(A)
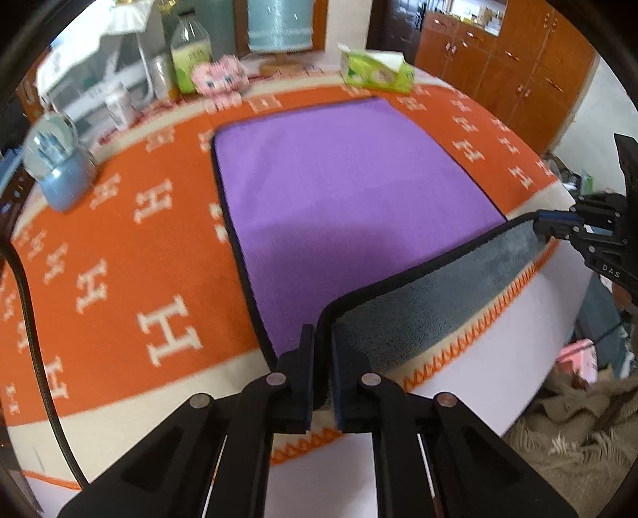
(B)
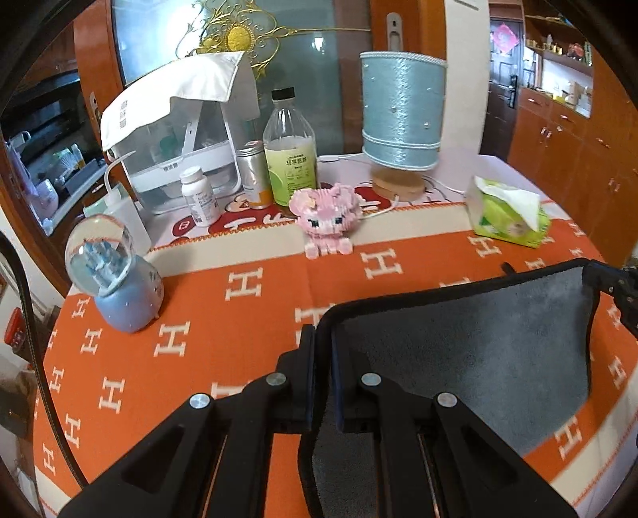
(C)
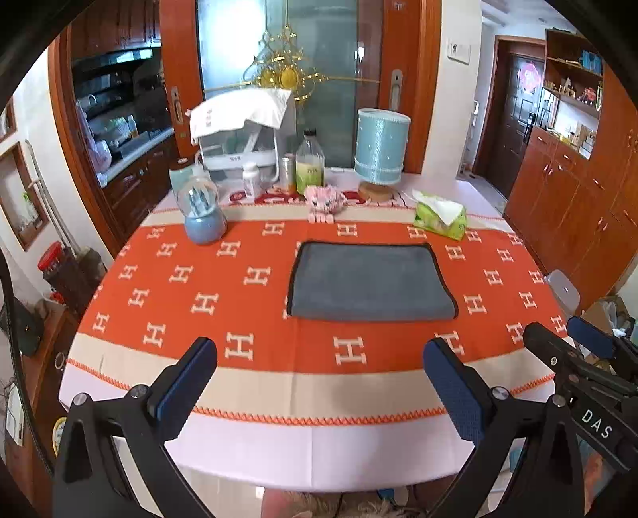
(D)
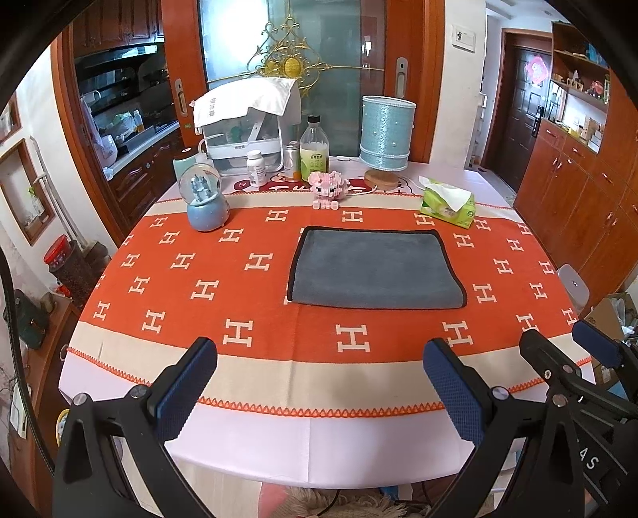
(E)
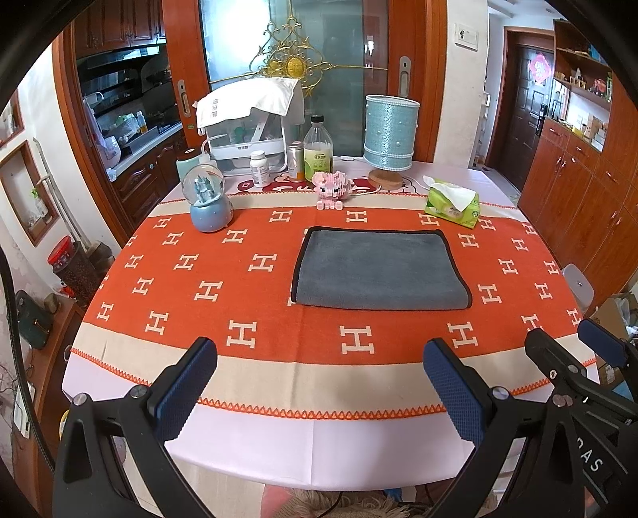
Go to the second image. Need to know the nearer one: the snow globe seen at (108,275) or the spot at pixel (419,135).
The snow globe seen at (108,275) sits closer.
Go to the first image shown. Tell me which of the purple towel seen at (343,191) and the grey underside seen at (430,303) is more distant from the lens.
The purple towel is farther.
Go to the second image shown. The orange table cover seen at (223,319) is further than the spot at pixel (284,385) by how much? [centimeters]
The orange table cover seen at (223,319) sits 18.6 cm further back.
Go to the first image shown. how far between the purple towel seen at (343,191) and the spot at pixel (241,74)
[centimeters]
Estimated: 29.9 cm.
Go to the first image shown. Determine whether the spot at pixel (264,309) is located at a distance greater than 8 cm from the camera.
yes
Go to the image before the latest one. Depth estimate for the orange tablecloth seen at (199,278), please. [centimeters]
Roughly 42.7 cm from the viewpoint.
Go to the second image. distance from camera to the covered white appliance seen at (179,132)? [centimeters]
The depth is 34.2 cm.
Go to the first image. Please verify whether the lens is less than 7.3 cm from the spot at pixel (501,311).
no
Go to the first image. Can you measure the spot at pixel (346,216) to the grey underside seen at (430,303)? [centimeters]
Roughly 10.1 cm in a straight line.
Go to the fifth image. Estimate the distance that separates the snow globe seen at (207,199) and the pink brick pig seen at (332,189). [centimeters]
About 27.9 cm, straight-line.
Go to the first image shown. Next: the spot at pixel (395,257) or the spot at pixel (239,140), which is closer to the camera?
The spot at pixel (395,257) sits closer.
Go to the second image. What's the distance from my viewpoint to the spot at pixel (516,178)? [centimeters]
The depth is 46.1 cm.
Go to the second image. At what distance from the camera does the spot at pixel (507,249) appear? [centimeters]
Its depth is about 29.5 cm.
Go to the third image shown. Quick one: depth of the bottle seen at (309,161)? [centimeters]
56.2 cm, roughly.
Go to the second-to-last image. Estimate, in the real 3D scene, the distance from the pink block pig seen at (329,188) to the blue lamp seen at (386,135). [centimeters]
I get 19.7 cm.
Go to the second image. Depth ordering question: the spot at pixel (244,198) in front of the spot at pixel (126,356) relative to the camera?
no
